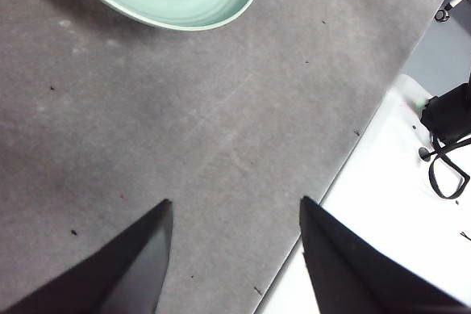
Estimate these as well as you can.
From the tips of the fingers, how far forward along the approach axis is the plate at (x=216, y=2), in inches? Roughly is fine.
About 12 inches

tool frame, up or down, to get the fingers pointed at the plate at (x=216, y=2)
Up

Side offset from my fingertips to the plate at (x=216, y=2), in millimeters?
Left 23 millimeters

